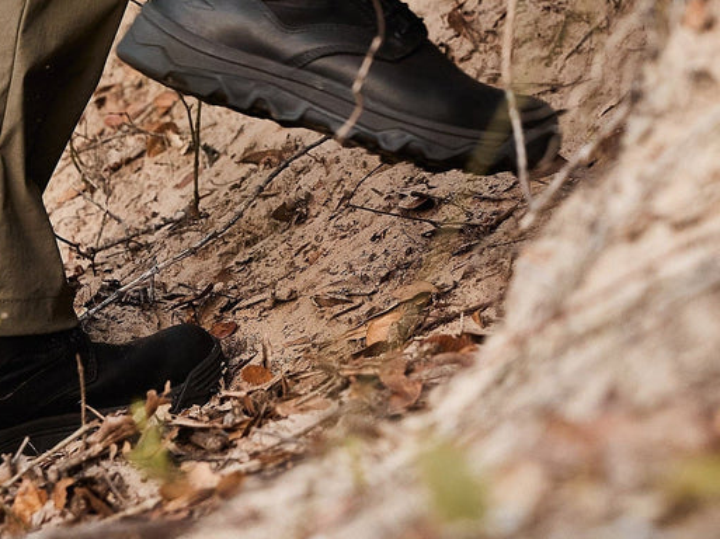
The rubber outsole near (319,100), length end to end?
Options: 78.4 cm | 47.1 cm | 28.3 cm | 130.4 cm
28.3 cm
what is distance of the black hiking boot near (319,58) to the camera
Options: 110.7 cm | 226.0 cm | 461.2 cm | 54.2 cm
110.7 cm
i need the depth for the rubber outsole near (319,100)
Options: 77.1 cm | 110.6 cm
110.6 cm
